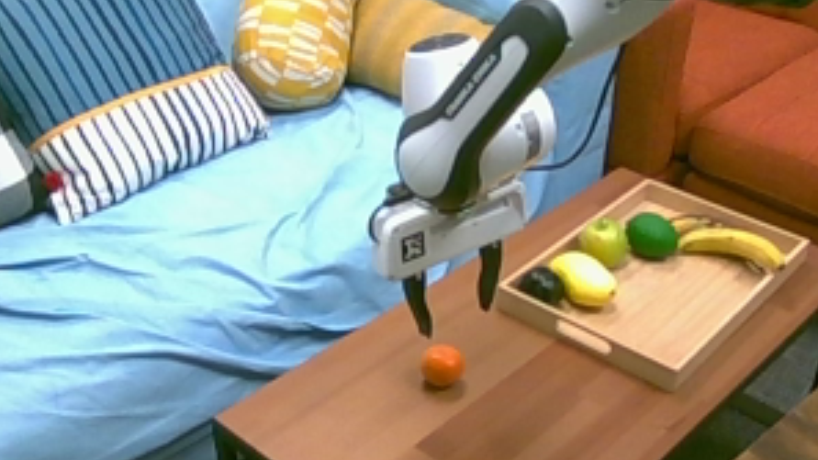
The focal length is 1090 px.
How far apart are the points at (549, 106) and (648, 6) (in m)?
0.21
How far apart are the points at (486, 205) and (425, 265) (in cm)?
10.0
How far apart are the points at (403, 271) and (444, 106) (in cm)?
26.0
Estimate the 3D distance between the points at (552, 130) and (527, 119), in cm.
3.8
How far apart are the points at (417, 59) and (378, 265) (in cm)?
23.3
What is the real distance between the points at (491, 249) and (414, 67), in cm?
25.9
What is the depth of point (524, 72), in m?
0.94
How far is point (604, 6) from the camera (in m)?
0.90
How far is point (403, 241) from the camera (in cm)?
119.7
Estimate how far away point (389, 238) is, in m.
1.19
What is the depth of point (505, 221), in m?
1.27
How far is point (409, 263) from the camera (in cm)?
121.4
